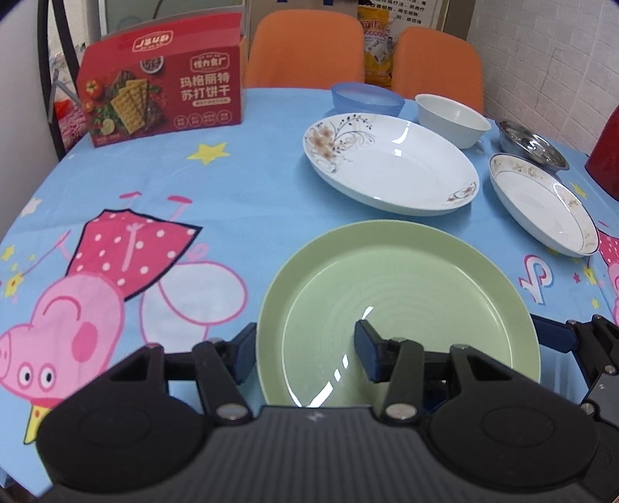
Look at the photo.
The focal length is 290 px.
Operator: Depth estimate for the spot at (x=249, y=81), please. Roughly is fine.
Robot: 76 cm, roughly.
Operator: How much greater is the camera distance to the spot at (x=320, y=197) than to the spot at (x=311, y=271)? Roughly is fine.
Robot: The gap is 8 cm.
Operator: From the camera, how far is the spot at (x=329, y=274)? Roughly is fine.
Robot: 18 cm, roughly.
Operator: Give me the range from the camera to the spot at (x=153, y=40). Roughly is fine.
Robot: Close to 23 cm.
